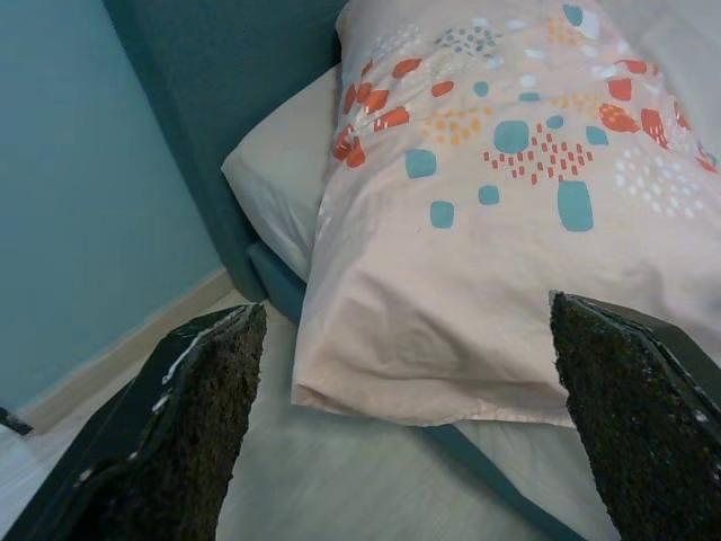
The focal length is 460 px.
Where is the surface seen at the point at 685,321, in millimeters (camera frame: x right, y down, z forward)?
(217, 35, 304)

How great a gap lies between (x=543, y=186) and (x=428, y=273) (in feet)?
0.34

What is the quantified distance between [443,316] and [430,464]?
1.745 feet

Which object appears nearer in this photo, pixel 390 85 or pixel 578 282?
pixel 578 282

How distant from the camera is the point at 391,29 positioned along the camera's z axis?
0.49m

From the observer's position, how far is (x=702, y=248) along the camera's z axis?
30.8cm

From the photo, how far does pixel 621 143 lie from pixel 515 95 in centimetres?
9.0

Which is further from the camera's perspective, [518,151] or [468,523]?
[468,523]

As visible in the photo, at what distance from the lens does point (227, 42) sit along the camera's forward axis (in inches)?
23.57

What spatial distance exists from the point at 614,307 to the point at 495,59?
377 mm

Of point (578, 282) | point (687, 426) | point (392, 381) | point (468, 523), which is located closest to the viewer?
point (687, 426)

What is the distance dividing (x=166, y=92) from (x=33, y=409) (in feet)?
1.99

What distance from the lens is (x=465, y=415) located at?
1.398ft

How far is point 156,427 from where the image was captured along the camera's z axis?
0.06m

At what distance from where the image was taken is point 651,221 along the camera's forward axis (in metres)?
0.31

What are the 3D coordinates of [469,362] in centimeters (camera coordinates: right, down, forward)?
(7.9, 6.9, 34.1)

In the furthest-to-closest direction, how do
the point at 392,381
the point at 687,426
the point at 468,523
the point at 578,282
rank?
1. the point at 468,523
2. the point at 392,381
3. the point at 578,282
4. the point at 687,426

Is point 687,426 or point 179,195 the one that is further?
point 179,195

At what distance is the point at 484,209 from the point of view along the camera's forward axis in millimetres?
325

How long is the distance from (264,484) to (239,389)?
29.81 inches

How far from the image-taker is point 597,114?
349mm

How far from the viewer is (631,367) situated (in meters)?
0.07

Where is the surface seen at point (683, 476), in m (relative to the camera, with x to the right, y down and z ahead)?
(0.044, 0.028, 0.063)
